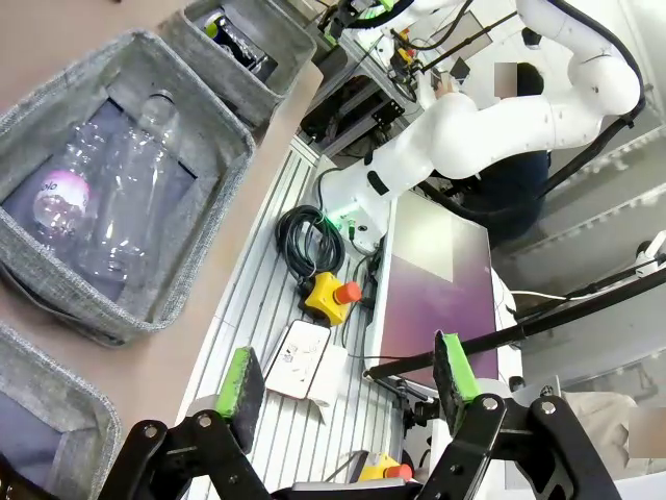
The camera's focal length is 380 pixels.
The surface at <242, 39> and the surface at <186, 98> are 295 mm apart.
As the crow flies, the surface at <296, 351> to the surface at <33, 269> is 452 mm.
A string stretched from the surface at <50, 83> to the surface at <120, 216> would measure 164 mm.
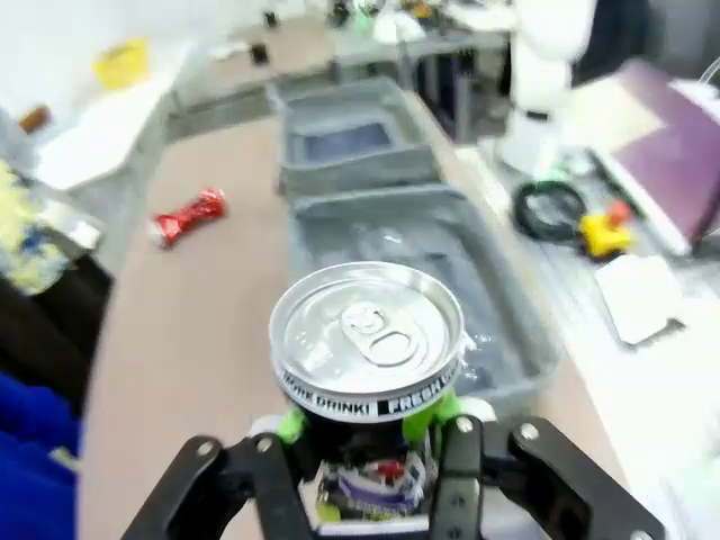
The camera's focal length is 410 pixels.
The surface at <663, 502> and the surface at <213, 257> are 731 mm apart.
As the crow flies, the surface at <280, 215> to the surface at <593, 285> is 533 mm.
A string stretched from the surface at <24, 203> to the surface at <446, 181> would measure 722 mm.
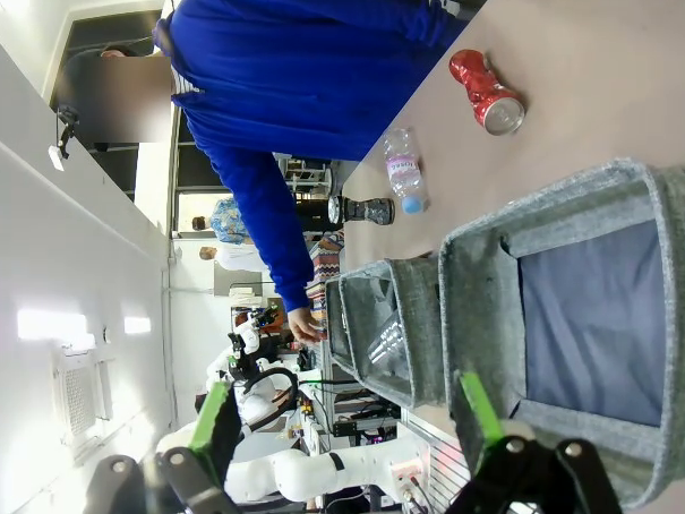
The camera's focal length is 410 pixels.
The surface at <505, 160> and the surface at <109, 203> are 3784 mm apart.
As the crow flies, the surface at <16, 440> to the surface at <441, 102> is 2581 mm.
A string stretched from the surface at <169, 368> to the surface at <473, 198> would measure 5272 mm.
